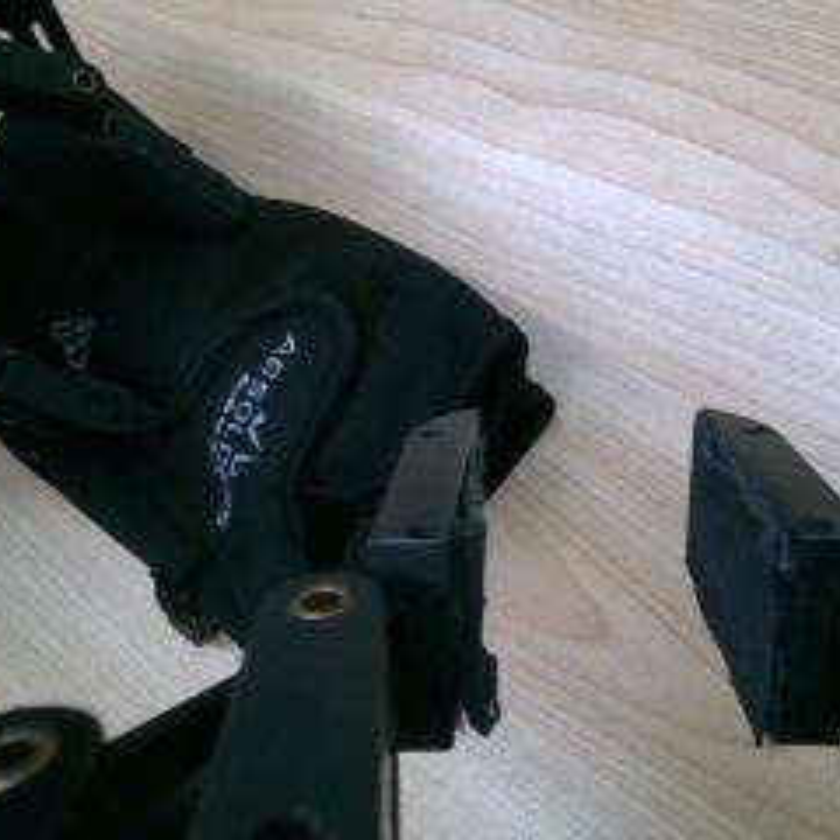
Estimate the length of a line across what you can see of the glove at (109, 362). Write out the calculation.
Physical size ~ 9.1 cm
Endpoints: (16, 453), (277, 200)
Size in pixels = sqrt((277 - 16)**2 + (453 - 200)**2) = 363 px
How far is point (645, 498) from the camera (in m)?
0.171
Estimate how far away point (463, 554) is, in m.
0.076
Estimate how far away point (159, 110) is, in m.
0.247
